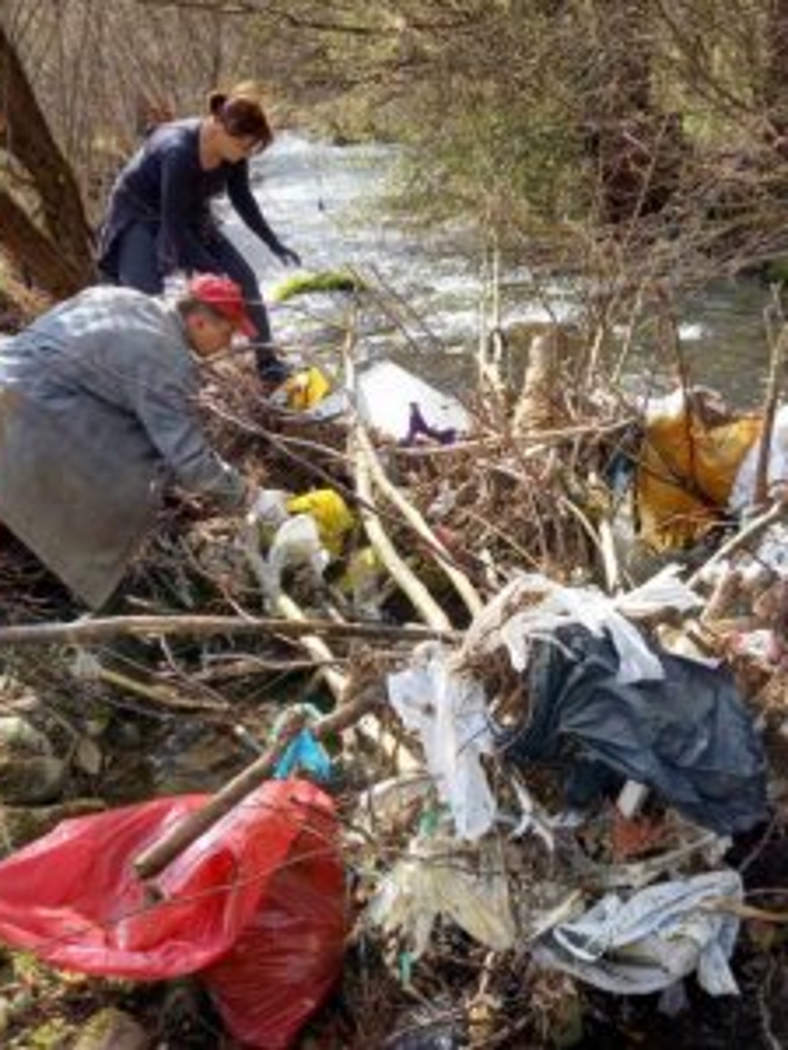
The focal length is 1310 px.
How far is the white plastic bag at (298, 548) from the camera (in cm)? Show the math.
Edge pixels: (311, 516), (312, 576)
Real span ≈ 20.4 cm
Span in pixels = √((312 − 311)² + (576 − 516)²) = 60 px
Depth = focal length × real span / span in pixels = 1310 × 20.4 / 60 = 445.4 cm
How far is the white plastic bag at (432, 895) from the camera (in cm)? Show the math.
Edge pixels: (368, 900), (513, 900)
Real span ≈ 31.1 cm
Span in pixels = 513 − 368 = 145 px
Depth = focal length × real span / span in pixels = 1310 × 31.1 / 145 = 281.0 cm
